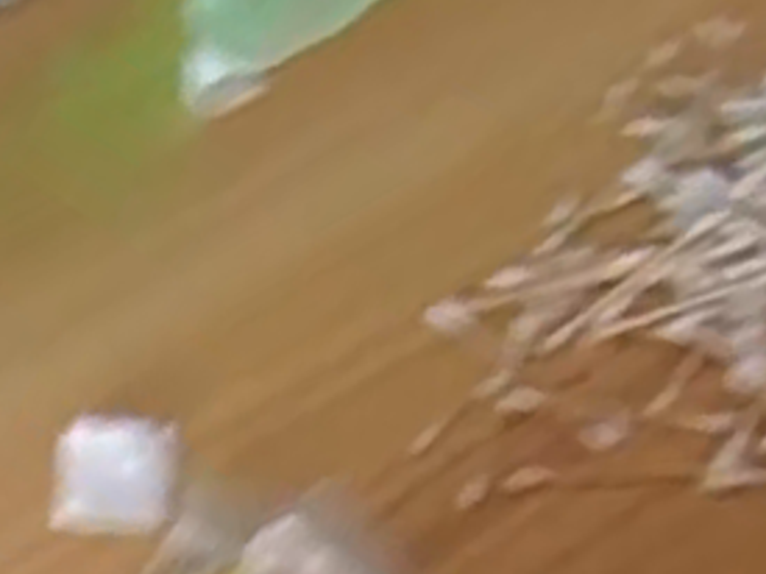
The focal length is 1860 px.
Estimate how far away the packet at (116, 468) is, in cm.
59.4
